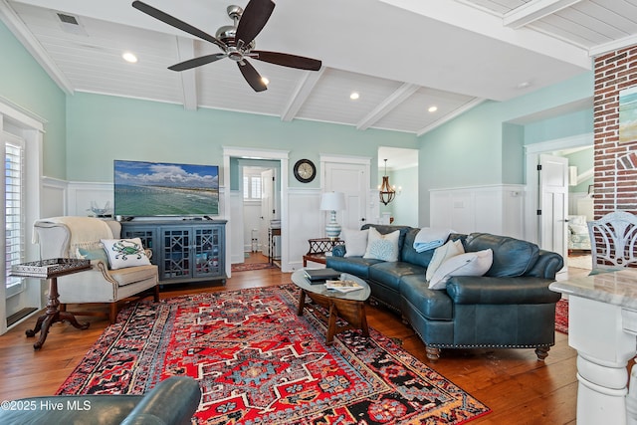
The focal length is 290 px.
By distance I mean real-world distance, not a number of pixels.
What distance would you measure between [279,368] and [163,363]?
861 millimetres

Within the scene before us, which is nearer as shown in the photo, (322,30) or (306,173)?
(322,30)

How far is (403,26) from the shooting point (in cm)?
256

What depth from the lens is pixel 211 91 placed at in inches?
171

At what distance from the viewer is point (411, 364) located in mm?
2119

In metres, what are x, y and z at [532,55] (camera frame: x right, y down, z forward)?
(2.27, -1.66, 3.07)

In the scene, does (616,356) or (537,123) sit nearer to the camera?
(616,356)

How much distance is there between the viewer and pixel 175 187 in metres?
4.44

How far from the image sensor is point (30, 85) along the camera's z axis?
314cm

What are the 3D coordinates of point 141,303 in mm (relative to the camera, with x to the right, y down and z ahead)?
(-2163, 1109, 3559)

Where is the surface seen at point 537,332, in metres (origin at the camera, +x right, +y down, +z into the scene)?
(1.60, 0.88, 2.12)

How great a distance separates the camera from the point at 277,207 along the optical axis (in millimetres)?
6711

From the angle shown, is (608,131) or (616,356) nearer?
(616,356)

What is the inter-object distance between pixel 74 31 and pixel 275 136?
114 inches

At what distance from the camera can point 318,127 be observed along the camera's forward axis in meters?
5.56

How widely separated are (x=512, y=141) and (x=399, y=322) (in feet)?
12.1

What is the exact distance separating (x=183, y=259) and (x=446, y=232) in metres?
3.56

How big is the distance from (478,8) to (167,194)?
14.5 ft

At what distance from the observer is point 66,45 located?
327 centimetres

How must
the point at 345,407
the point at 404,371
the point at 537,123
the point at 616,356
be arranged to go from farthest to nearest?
the point at 537,123 > the point at 404,371 > the point at 345,407 > the point at 616,356

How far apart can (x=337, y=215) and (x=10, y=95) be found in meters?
4.61

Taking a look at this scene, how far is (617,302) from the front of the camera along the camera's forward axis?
822 mm

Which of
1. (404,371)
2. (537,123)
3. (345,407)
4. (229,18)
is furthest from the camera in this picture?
(537,123)
